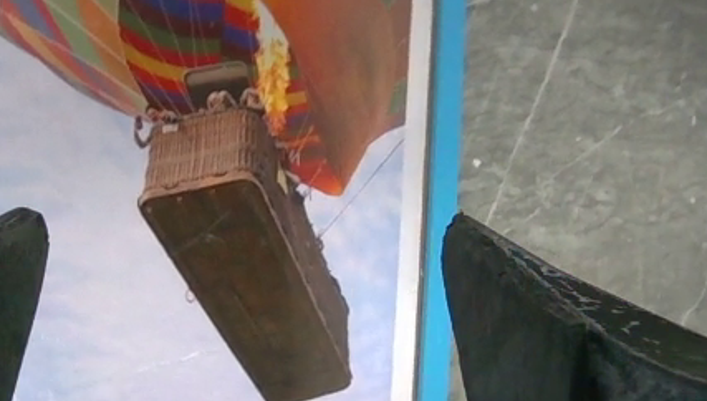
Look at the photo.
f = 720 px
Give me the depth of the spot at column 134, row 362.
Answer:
around 16.8 inches
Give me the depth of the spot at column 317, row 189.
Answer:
around 18.5 inches
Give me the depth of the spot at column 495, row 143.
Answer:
around 21.5 inches
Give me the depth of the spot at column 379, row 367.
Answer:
around 19.6 inches
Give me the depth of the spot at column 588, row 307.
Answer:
around 3.9 inches
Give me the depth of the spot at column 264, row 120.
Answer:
around 17.8 inches
